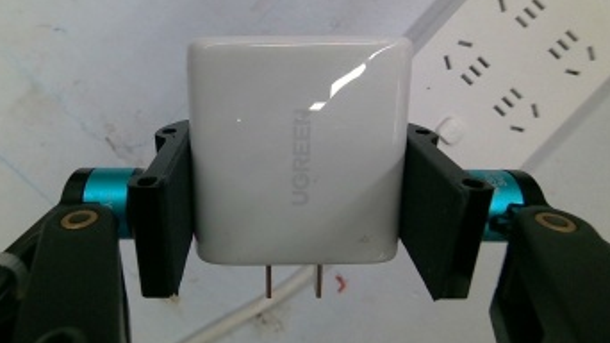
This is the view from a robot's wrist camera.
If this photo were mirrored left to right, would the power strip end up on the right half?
no

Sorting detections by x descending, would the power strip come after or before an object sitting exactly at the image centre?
before

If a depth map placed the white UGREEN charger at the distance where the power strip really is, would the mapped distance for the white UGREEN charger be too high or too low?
too high

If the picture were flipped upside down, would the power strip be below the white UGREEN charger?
yes

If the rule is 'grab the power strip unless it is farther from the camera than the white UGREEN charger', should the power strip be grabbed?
no

